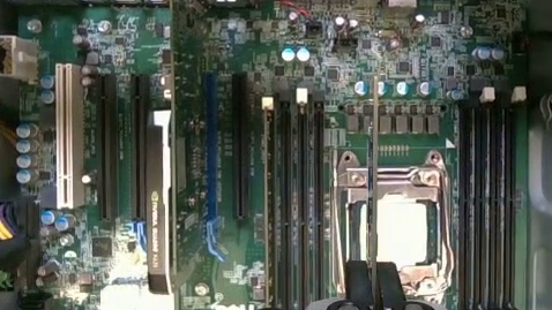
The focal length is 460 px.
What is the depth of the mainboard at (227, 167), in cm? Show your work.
Real size ≈ 31.0 cm
Endpoints: (39, 202), (524, 112)
Apparent size = √((524 - 39)² + (202 - 112)²) = 493 px
Distance from the camera = focal length × real size / apparent size = 460 × 31.0 / 493 = 28.9 cm
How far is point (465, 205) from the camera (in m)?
0.294
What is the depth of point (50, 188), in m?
0.275
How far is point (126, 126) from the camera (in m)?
0.282
